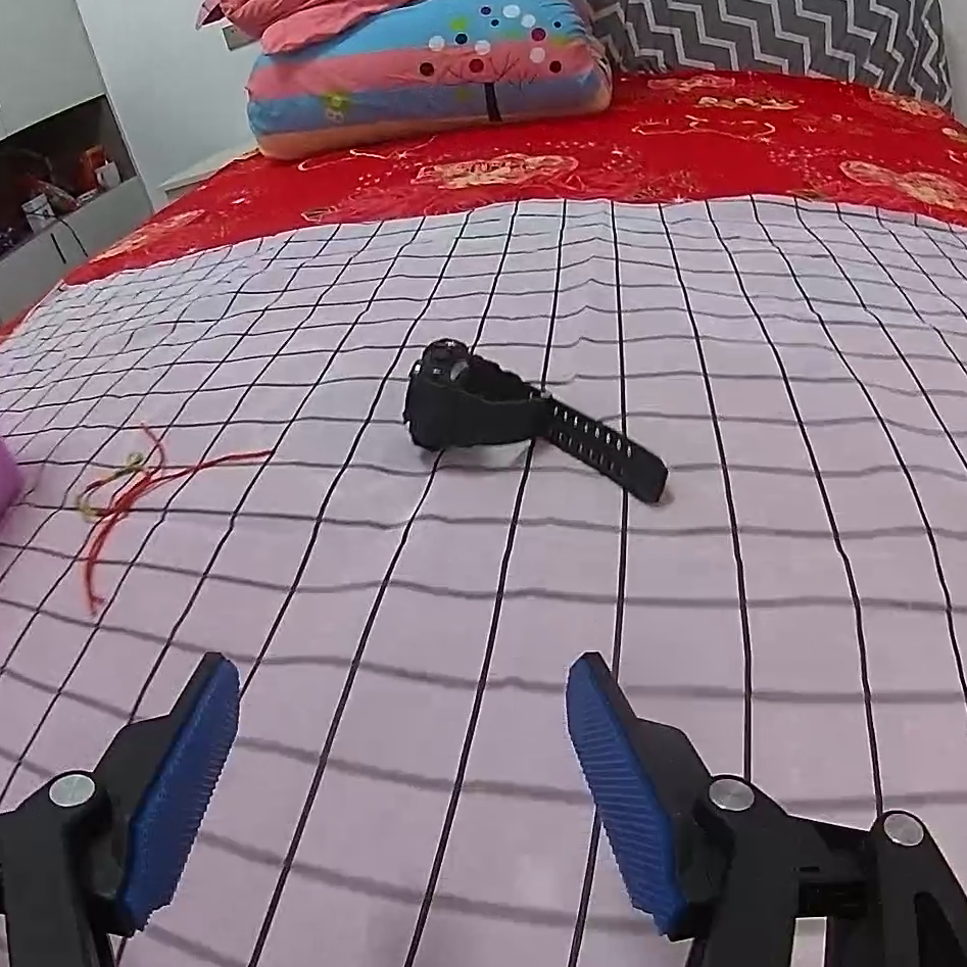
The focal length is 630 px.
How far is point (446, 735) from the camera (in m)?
0.204
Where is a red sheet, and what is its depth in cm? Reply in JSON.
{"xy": [685, 136], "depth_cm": 73.4}
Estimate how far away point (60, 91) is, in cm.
158.6
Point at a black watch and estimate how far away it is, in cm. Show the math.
Pixel: (464, 398)
Edges: (408, 387), (632, 441)
Apparent span = √((632 − 408)² + (441 − 387)²) = 230 px
Real span ≈ 10.7 cm
Depth = focal length × real span / apparent span = 630 × 10.7 / 230 = 29.3 cm
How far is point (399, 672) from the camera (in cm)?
22.7
